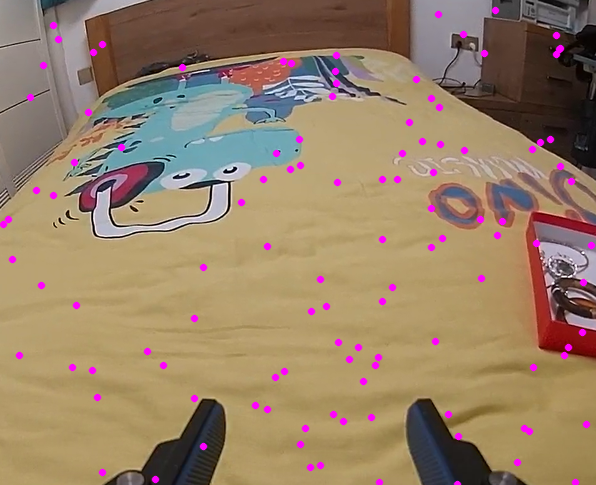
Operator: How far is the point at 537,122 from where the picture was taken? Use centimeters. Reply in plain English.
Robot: The distance between the lens and the point at 537,122 is 158.7 centimetres.
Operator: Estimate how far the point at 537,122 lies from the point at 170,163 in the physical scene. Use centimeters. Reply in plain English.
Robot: The 3D distance between the point at 170,163 and the point at 537,122 comes to 172.3 centimetres.
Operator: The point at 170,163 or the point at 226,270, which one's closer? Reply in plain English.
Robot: Comparing the point at 226,270 and the point at 170,163, the smaller distance from the camera belongs to the point at 226,270.
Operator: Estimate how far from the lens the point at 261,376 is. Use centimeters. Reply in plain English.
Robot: The depth of the point at 261,376 is 30.7 centimetres.
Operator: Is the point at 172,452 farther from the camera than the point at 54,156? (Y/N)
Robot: N.
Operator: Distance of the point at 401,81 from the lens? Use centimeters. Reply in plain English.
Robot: The range from the camera to the point at 401,81 is 128.1 centimetres.
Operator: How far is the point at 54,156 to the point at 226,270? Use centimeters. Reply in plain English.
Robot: distance from the point at 54,156 to the point at 226,270 is roughly 104.3 centimetres
